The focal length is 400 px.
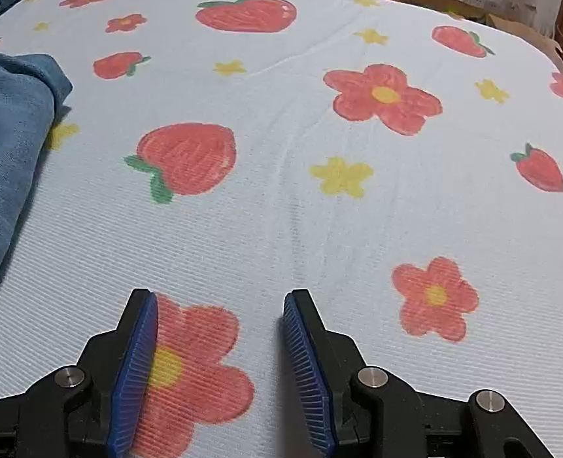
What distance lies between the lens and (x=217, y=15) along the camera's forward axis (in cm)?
31.0

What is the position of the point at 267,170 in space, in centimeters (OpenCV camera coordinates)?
(-0.7, -2.8, 19.8)

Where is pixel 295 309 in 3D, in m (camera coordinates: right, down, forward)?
(0.004, 0.024, 0.122)

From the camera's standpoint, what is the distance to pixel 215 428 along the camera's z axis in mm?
123

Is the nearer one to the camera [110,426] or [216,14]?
[110,426]

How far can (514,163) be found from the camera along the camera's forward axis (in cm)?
21.7

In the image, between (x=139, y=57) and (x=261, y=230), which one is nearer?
(x=261, y=230)

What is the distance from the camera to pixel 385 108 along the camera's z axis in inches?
9.31

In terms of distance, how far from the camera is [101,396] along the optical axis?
2.96 inches

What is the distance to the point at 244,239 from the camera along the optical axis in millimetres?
172

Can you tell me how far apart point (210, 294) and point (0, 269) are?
9.5 centimetres

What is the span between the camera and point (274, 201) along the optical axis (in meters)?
0.19

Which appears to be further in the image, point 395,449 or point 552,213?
point 552,213

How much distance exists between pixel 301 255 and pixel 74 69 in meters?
0.22

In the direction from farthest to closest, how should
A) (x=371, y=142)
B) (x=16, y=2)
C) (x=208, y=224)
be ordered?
(x=16, y=2), (x=371, y=142), (x=208, y=224)

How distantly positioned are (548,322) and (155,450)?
0.17 m

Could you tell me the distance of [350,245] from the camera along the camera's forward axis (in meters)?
0.17

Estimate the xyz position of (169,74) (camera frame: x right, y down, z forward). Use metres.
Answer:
(-0.071, -0.099, 0.248)

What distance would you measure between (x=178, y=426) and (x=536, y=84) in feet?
1.13

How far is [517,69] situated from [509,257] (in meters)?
0.21

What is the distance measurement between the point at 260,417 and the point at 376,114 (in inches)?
6.91

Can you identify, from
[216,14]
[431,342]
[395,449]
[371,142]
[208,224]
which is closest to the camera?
[395,449]

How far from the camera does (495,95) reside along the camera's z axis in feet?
0.85
